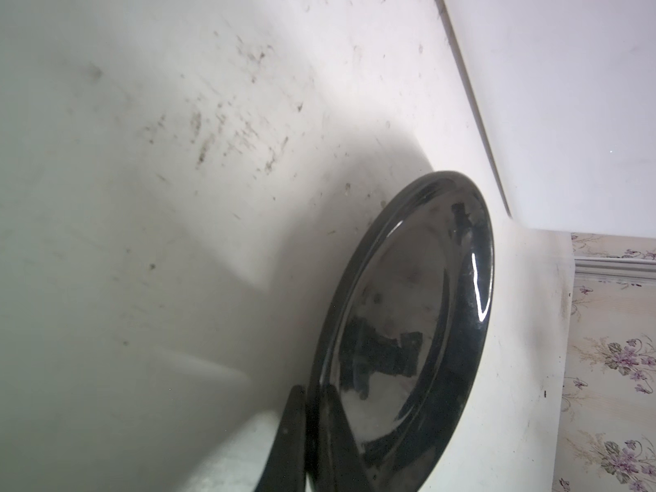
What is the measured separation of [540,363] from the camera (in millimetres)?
461

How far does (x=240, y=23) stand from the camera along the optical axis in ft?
0.264

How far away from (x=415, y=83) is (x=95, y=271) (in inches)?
6.40

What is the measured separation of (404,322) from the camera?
0.456 feet

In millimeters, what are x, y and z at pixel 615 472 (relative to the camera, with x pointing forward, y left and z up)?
(635, -619, -458)

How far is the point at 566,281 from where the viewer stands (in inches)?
25.70

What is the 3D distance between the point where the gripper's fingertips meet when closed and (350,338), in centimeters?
2.7

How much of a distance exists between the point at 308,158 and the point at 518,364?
15.29 inches

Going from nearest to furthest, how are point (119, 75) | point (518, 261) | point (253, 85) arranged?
point (119, 75) < point (253, 85) < point (518, 261)

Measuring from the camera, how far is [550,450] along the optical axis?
57.7 cm

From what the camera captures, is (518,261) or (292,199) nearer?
(292,199)

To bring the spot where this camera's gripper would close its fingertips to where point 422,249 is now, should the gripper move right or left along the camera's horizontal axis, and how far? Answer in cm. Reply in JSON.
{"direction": "right", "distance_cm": 5.2}

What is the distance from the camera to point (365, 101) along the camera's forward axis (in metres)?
0.122

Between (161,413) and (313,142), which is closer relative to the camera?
(161,413)

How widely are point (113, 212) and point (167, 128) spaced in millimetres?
24

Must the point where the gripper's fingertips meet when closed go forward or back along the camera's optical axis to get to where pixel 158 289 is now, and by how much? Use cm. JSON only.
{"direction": "back", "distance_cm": 2.5}

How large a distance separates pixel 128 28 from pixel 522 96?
0.208m

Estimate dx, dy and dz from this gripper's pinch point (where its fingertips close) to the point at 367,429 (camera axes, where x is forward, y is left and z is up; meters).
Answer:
(0.032, -0.023, -0.028)

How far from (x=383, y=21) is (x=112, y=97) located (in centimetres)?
12.1

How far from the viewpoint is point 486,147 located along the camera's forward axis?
0.234 metres

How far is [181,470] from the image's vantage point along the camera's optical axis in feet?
0.251

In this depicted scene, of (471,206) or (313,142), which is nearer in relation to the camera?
(313,142)

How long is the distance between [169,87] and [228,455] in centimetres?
10.2

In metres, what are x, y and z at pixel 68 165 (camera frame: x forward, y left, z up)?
(0.056, 0.056, 0.016)

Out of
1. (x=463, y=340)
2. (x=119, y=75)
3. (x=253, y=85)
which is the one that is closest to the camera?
(x=119, y=75)

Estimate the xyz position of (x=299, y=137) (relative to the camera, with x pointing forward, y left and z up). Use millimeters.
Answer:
(97, 10, 36)

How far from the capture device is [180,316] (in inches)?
2.89
